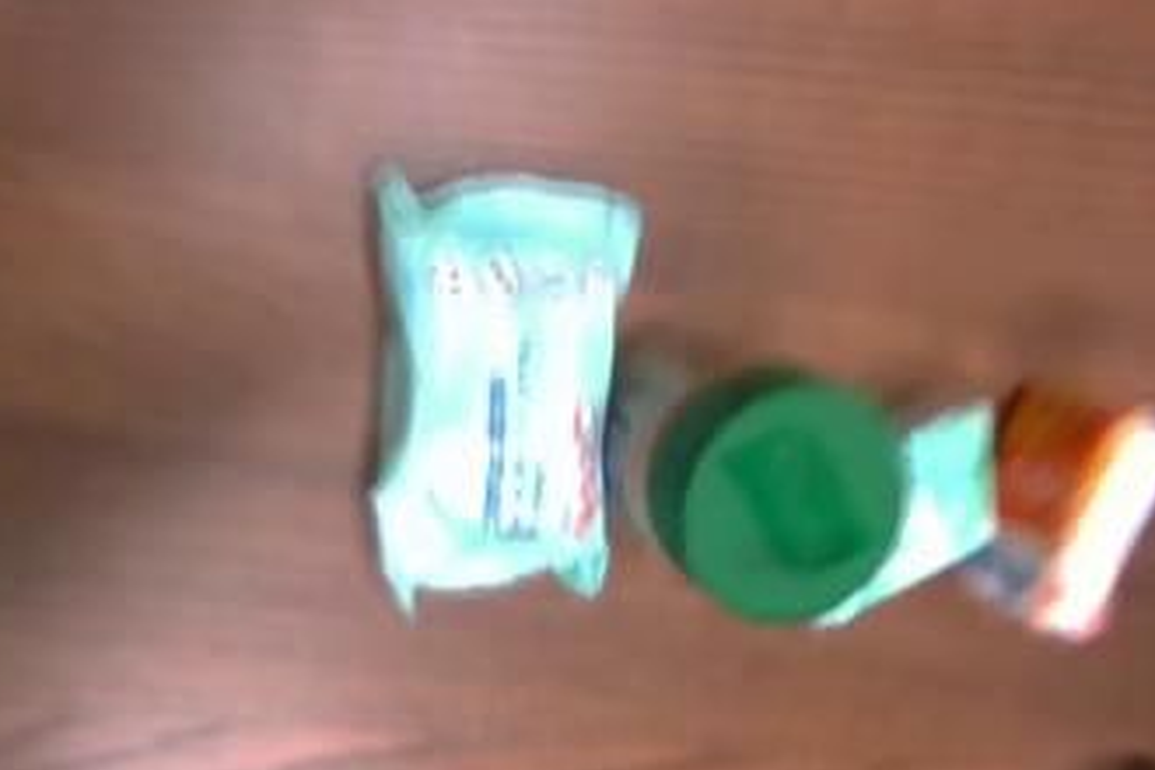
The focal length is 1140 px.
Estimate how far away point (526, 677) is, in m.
0.39
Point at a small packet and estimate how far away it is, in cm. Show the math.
Pixel: (512, 246)
Edge pixels: (503, 583), (507, 177)
Size in pixels = sqrt((507 - 503)^2 + (583 - 177)^2) = 406 px
Physical size: about 12.3 cm
Distance = focal length * physical size / size in pixels = 1140 * 12.3 / 406 = 34.5 cm
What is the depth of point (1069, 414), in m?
0.38
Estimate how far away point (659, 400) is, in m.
0.33
